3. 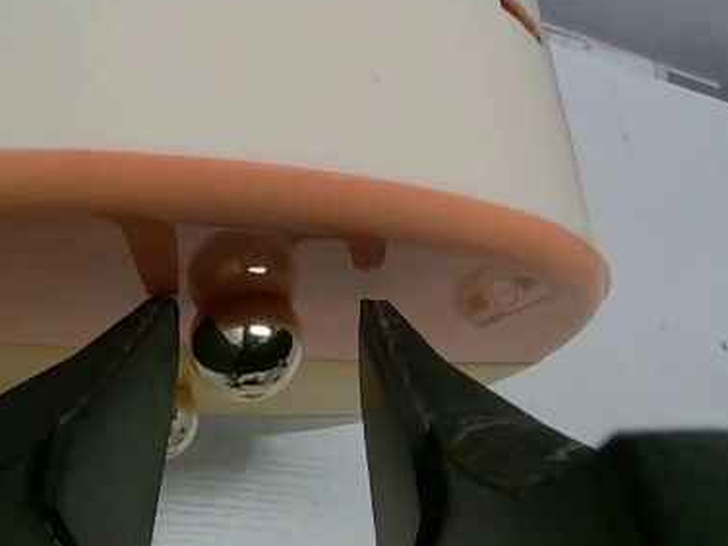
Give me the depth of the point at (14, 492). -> approximately 6.4 cm
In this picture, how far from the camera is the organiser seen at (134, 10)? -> approximately 11.4 cm
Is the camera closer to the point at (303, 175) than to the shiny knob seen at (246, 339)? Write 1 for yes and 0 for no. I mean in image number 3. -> 1
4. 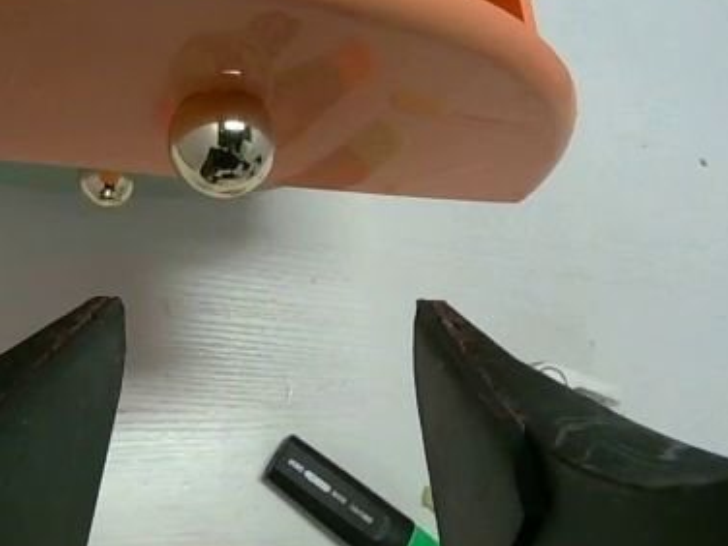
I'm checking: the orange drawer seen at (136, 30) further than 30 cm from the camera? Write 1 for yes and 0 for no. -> 0
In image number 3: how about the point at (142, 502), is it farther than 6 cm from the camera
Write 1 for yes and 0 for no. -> 1
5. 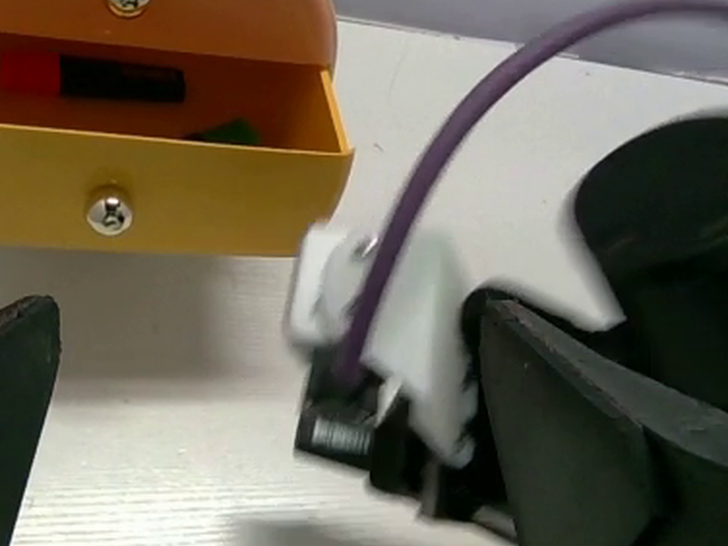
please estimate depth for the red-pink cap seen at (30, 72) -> approximately 40.1 cm
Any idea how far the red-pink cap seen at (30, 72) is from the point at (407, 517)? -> approximately 33.1 cm
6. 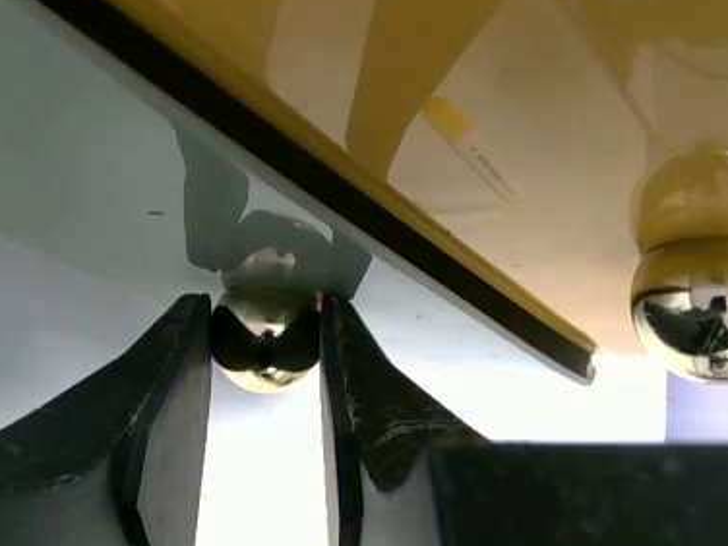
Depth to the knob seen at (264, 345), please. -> approximately 14.0 cm
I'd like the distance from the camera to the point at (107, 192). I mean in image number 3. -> approximately 10.5 cm
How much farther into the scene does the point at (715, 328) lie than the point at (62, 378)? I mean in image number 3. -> approximately 45.1 cm
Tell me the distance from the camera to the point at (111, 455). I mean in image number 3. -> approximately 9.4 cm
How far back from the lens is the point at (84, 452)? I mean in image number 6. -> approximately 7.3 cm
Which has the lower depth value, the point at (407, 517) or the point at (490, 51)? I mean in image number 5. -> the point at (407, 517)
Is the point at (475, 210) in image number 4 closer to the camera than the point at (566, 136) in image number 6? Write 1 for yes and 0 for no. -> 0
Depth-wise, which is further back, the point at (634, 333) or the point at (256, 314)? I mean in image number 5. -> the point at (256, 314)
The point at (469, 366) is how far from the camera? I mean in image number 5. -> approximately 25.8 cm
